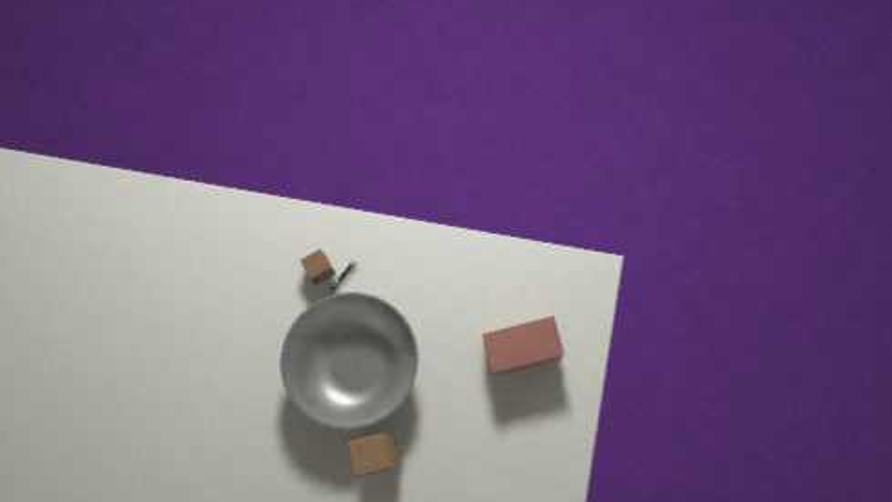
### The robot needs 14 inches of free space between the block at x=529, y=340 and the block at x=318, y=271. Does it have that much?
no

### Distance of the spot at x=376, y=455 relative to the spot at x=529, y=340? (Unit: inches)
8 inches

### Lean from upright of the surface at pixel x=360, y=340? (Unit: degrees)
87 deg

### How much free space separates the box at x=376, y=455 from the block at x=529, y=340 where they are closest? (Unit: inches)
5 inches

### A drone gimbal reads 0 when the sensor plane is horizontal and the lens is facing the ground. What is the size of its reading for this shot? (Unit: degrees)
17 deg

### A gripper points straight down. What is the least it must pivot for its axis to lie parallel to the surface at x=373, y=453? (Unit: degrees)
89 deg

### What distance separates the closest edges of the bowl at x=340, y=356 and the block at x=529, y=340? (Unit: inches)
3 inches

